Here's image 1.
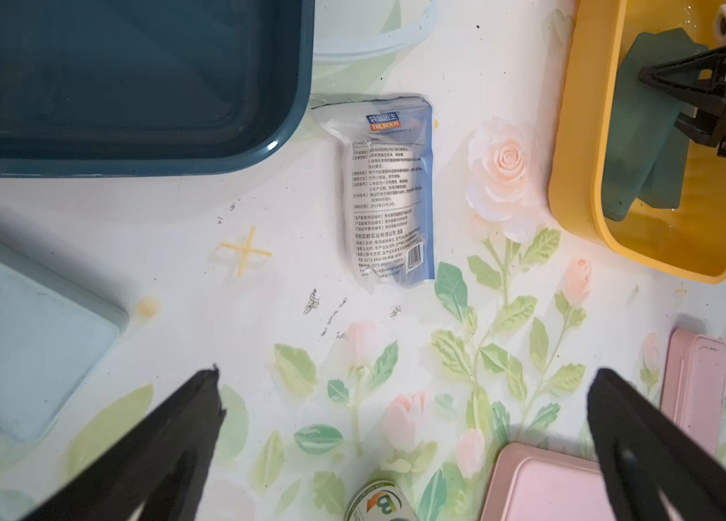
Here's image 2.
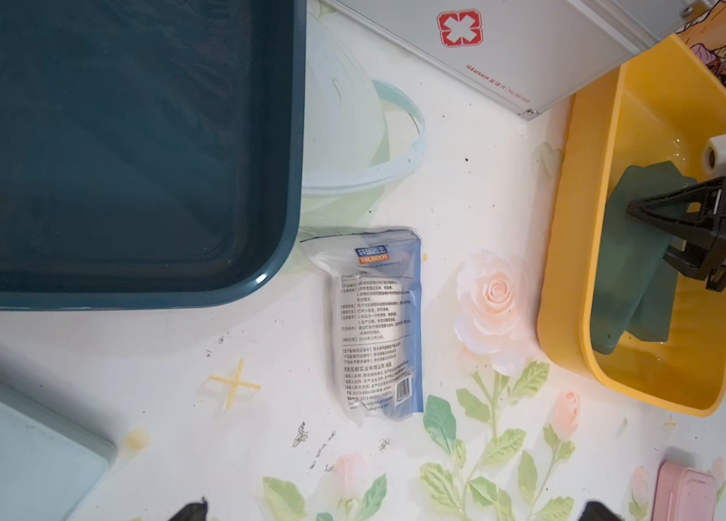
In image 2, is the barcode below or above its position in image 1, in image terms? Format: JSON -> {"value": "below"}
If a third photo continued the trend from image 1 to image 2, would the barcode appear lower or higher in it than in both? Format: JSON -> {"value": "lower"}
